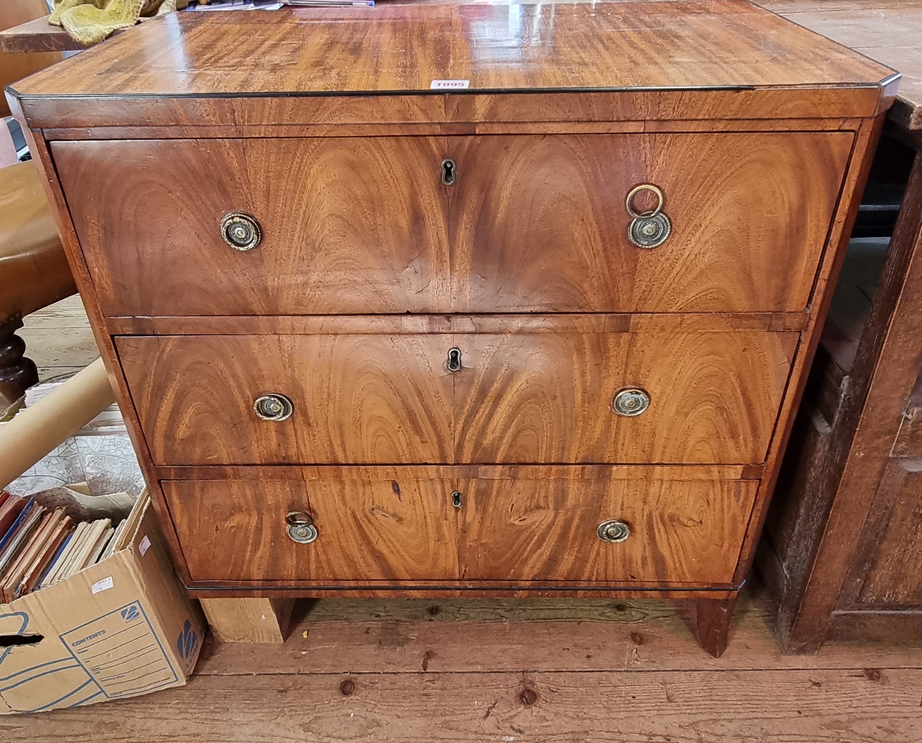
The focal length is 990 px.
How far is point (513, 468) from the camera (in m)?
1.301
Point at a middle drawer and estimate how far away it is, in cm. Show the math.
Location: (462, 400)
Edge pixels: (135, 395), (780, 395)
Size in the image = 780 - 135 = 645 px
Real size ≈ 80.7 cm
Distance = focal length × real size / size in the image = 990 × 80.7 / 645 = 123.9 cm
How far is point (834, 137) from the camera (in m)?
1.064
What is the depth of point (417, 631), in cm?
156.9
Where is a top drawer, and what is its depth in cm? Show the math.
Location: (456, 226)
Edge pixels: (74, 220), (832, 215)
Size in the image = √((832 - 74)² + (220 - 215)²) = 758 px
Real size ≈ 85.9 cm
Distance = focal length × real size / size in the image = 990 × 85.9 / 758 = 112.2 cm
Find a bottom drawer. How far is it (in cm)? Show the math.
Location: (465, 525)
Edge pixels: (175, 525), (747, 521)
Size in the image = √((747 - 175)² + (525 - 521)²) = 572 px
Real size ≈ 77.9 cm
Distance = focal length × real size / size in the image = 990 × 77.9 / 572 = 134.8 cm
